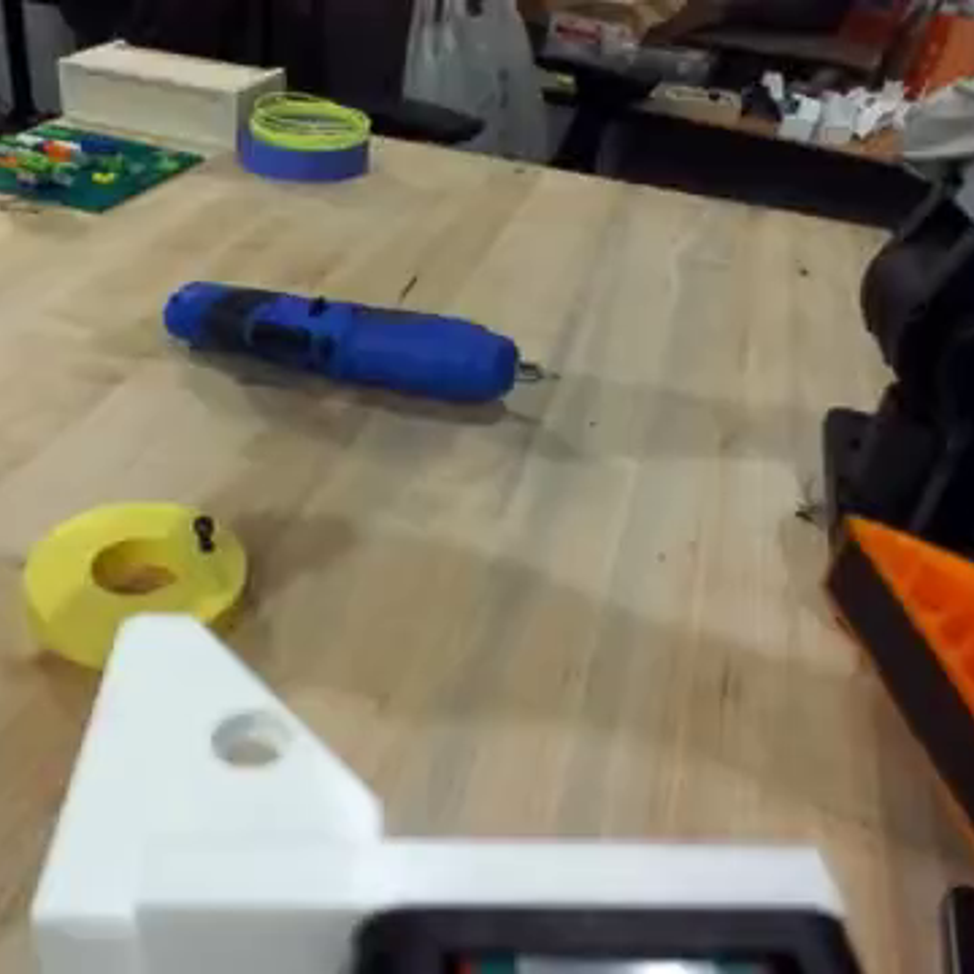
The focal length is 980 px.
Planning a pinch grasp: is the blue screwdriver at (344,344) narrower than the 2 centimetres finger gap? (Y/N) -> N.
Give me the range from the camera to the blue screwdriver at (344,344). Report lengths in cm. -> The camera is 55.2 centimetres from the blue screwdriver at (344,344).
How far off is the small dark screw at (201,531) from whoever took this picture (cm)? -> That's 41.0 centimetres.
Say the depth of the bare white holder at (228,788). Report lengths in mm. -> Maybe 125 millimetres.
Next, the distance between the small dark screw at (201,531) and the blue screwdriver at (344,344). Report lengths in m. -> Looks like 0.182 metres.
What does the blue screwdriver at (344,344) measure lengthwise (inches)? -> Best guess, 8.3 inches.
